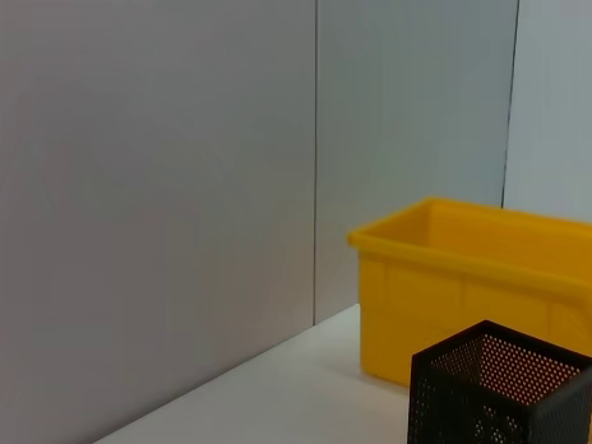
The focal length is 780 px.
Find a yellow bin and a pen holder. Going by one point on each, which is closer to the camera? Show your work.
Yellow bin: pixel (510, 278), depth: about 51.9 cm
Pen holder: pixel (498, 419), depth: about 37.6 cm
Comparison: 37.6 < 51.9
Closer: pen holder
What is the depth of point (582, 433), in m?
0.415
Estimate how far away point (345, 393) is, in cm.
59.6
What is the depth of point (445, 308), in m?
0.557
